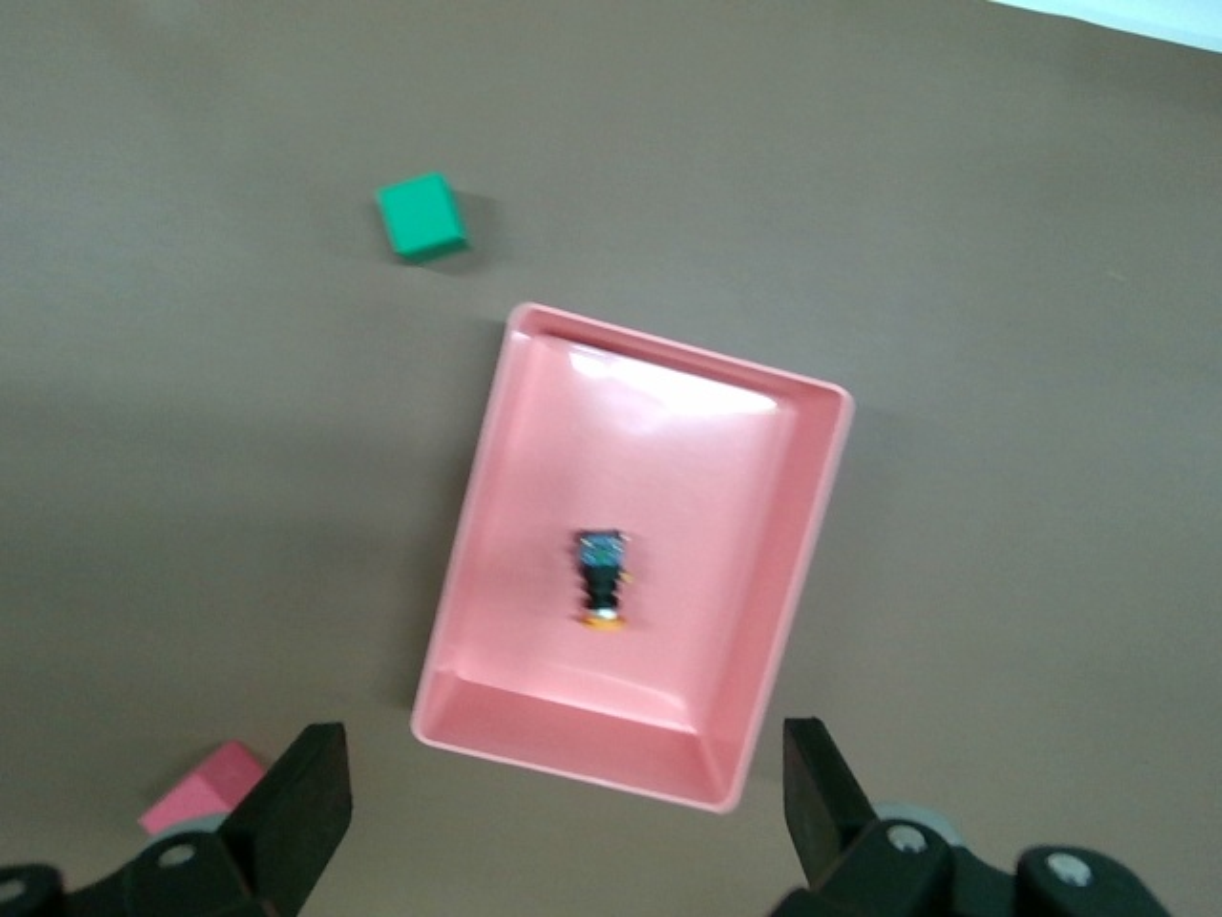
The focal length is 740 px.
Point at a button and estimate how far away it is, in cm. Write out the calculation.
Location: (606, 579)
Endpoints: (600, 529), (604, 630)
Apparent size = sqrt((604 - 600)**2 + (630 - 529)**2) = 101 px
True size ~ 8.1 cm
Distance = focal length * true size / apparent size = 740 * 8.1 / 101 = 59.3 cm
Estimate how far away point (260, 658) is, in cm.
61.5
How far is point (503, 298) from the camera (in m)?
0.59
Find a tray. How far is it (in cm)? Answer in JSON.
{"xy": [695, 526], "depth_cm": 61.8}
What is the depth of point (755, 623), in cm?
57.7
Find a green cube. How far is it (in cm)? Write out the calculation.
Location: (422, 213)
Endpoints: (408, 178), (435, 259)
Apparent size = sqrt((435 - 408)**2 + (259 - 178)**2) = 85 px
True size ~ 6.1 cm
Distance = focal length * true size / apparent size = 740 * 6.1 / 85 = 53.1 cm
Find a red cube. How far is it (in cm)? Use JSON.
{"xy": [203, 789], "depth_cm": 56.7}
